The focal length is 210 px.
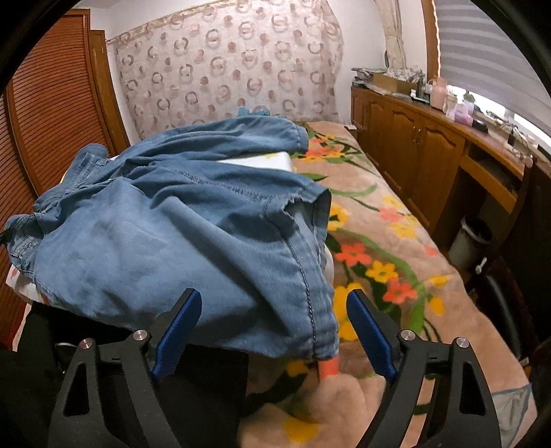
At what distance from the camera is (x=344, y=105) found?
1.77 meters

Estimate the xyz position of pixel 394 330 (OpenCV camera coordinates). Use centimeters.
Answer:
(4.6, 3.5, 7.2)

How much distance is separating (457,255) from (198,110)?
2.30 meters

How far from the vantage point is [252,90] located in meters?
1.67

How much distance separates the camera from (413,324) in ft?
1.01

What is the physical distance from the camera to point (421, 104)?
1007 mm

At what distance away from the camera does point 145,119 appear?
67.09 inches

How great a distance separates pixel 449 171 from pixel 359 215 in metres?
0.76

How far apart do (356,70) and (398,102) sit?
805mm

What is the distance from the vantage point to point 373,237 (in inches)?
18.05

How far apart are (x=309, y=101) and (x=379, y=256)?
188.8 cm

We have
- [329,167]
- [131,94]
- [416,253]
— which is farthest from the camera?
[131,94]

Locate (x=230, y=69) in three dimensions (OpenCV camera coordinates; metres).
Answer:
(-0.400, -1.534, 1.509)

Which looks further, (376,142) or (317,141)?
(376,142)

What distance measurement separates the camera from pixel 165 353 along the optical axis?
0.06 meters

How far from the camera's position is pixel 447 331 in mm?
284

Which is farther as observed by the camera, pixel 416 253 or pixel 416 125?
pixel 416 125

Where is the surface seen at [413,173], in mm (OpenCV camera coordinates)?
(834, -405, 1098)

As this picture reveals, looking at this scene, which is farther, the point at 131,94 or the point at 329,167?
the point at 131,94

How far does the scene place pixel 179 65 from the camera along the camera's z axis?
55.32 inches

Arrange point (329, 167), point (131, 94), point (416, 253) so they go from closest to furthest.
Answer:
point (416, 253) < point (329, 167) < point (131, 94)

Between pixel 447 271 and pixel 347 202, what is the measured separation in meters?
0.32

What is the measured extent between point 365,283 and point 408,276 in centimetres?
9.8
